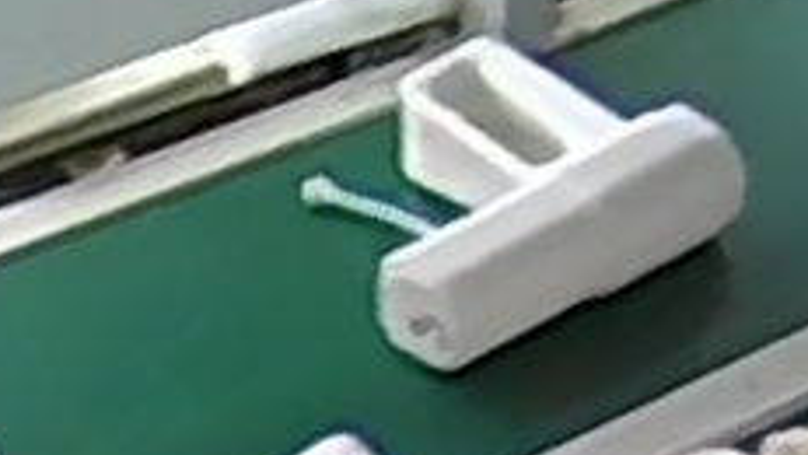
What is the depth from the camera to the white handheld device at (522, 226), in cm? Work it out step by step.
Opposite edges: (380, 331), (727, 131)
Actual size across the view ≈ 22.8 cm
Apparent size = √((727 - 380)² + (331 - 131)²) = 401 px
Focal length ≈ 2550 px
Distance from the camera = focal length · actual size / apparent size = 2550 · 22.8 / 401 = 145.0 cm
